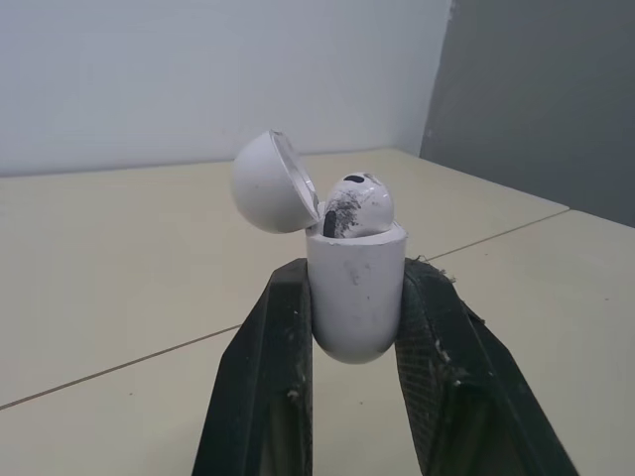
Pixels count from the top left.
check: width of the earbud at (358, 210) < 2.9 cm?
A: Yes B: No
A

